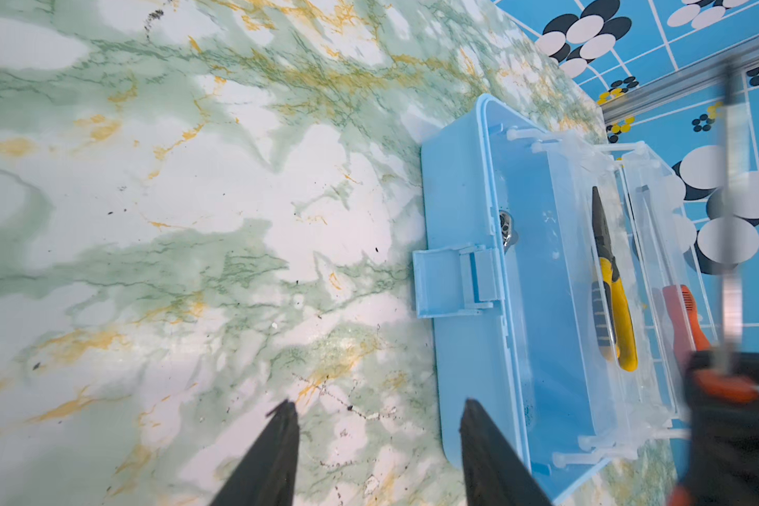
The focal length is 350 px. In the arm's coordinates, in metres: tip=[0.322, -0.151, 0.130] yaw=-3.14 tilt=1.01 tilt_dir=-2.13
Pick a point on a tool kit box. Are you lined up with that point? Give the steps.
Tool kit box: pixel (529, 284)
Spot straight below the gripper: (227, 387)
Error right in the picture ~ 0.291 m
Error up in the picture ~ 0.076 m
Picture right, in the arm's axes = (cos(yaw), sin(yaw)) = (cos(-3.14), sin(-3.14)) = (-1.000, -0.002)
Picture up, in the arm's axes = (-sin(yaw), cos(yaw)) = (0.002, -1.000)
Move = error right * picture right + error up * picture up = 0.291 * (-1.000, -0.002) + 0.076 * (0.002, -1.000) = (-0.291, -0.077) m
Goal = tip + move = (0.322, -0.151) + (-0.291, -0.077) = (0.031, -0.228) m
Distance to move = sqrt((-0.291)**2 + (-0.077)**2) = 0.301 m
Lined up (within 0.02 m)? 0.301 >= 0.02, so no
